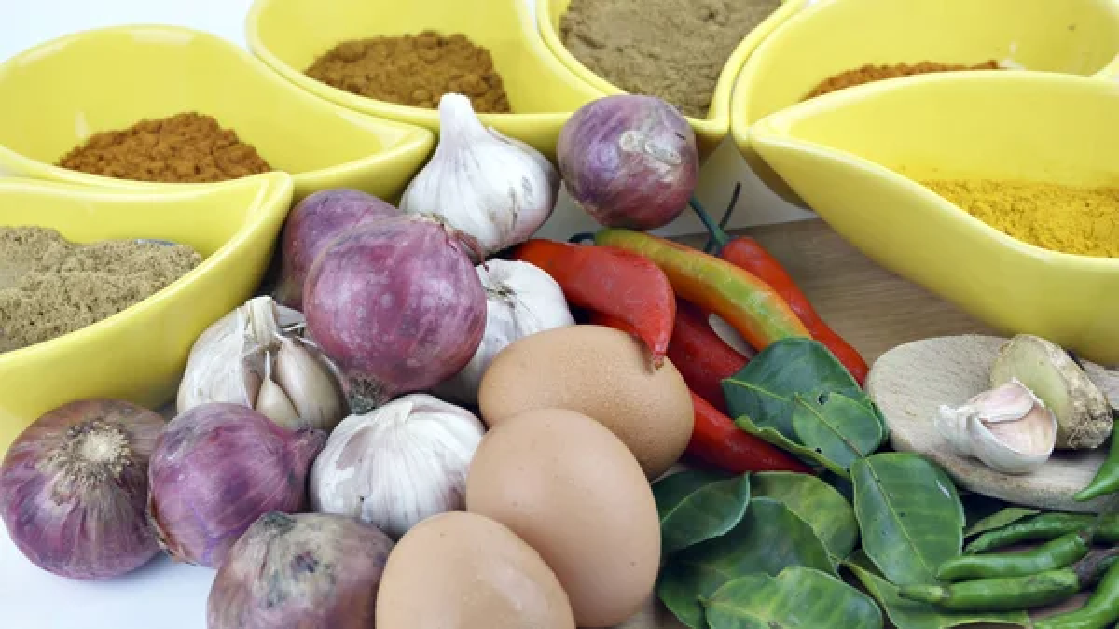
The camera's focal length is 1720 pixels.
I'm checking: pixel (56, 258) further than 800 mm from the camera? True or false?
false
need distance the peeled garlic clove at (1002, 430) to pixel (101, 191)
286 mm
Can you tell how far the pile of spice at (168, 152) is from the camera?
596 mm
Give me the depth of the green chili pepper at (715, 286).
528 mm
Can you tell how far the brown egg at (595, 389) is from the camera?
458 mm
camera to the red chili pepper at (720, 426) distance pls
488 mm
What's the camera's distance to the peeled garlic clove at (1002, 430)?
460 mm
Would you say pixel (493, 13) is behind pixel (649, 155), depth-wise, from the camera's view? True or false?
true
